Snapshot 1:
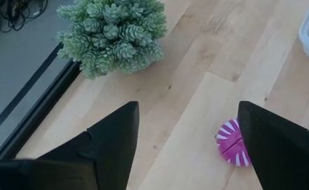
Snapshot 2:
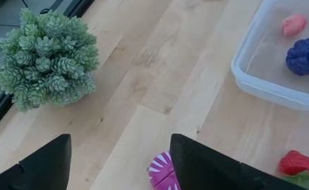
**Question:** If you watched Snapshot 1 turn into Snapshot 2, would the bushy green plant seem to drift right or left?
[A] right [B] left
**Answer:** B

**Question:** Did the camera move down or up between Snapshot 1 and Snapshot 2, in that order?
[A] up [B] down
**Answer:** A

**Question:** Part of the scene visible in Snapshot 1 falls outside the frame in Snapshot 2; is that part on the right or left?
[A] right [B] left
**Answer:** B

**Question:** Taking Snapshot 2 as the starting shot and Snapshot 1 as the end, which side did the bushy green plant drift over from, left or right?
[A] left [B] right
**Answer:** A

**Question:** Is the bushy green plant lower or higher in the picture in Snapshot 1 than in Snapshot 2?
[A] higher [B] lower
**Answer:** A

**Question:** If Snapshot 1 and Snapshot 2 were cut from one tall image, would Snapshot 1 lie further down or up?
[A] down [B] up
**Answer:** A

